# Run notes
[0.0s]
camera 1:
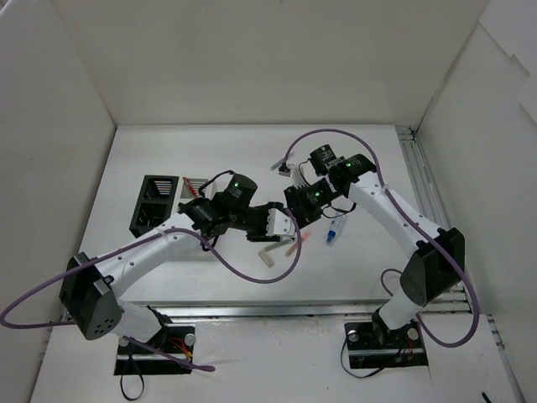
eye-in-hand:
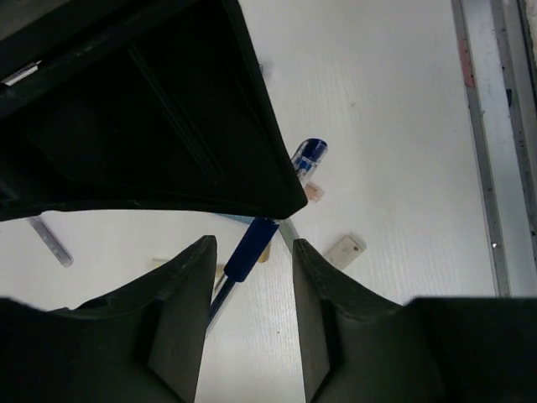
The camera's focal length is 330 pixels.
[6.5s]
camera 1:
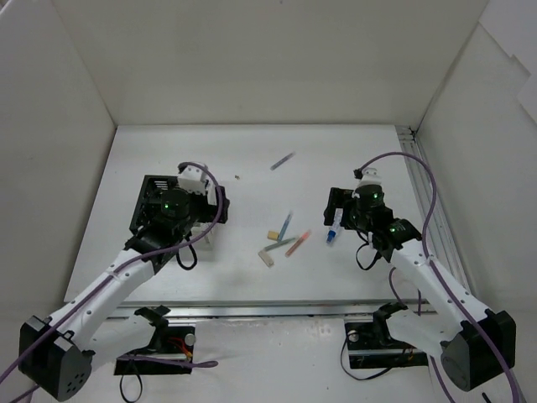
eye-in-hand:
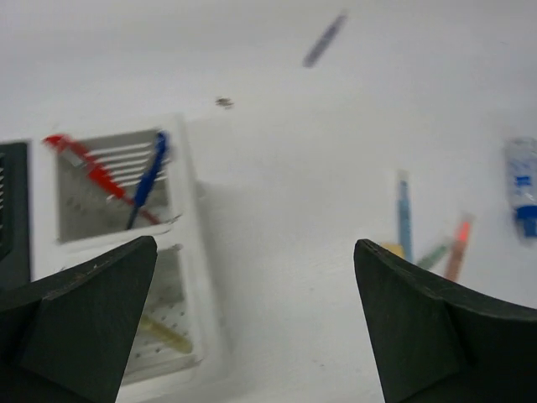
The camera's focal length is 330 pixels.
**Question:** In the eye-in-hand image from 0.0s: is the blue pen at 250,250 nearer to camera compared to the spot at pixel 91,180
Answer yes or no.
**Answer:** No.

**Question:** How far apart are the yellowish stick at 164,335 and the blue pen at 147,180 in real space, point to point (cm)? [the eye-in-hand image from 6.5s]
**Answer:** Roughly 14.5 cm.

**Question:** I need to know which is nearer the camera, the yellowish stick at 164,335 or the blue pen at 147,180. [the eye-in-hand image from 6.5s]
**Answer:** The blue pen.

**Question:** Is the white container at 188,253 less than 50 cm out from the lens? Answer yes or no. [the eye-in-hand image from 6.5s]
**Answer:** Yes.

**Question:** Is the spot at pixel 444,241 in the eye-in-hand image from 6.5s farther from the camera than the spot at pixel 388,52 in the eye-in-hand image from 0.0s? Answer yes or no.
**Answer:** Yes.

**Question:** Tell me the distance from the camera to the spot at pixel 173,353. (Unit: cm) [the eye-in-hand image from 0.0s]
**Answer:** Roughly 8.0 cm.

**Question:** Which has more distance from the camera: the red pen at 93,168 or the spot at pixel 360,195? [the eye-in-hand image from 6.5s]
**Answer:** The spot at pixel 360,195.

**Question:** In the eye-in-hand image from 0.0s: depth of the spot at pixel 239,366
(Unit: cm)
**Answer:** Roughly 34.5 cm.

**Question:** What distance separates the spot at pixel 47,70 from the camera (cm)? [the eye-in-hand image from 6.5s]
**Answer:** Roughly 39.3 cm.

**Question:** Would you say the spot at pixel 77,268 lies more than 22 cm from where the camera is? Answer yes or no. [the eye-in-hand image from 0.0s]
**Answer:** Yes.

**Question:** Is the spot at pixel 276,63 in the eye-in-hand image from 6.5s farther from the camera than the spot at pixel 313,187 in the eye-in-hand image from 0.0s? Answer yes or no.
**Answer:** Yes.

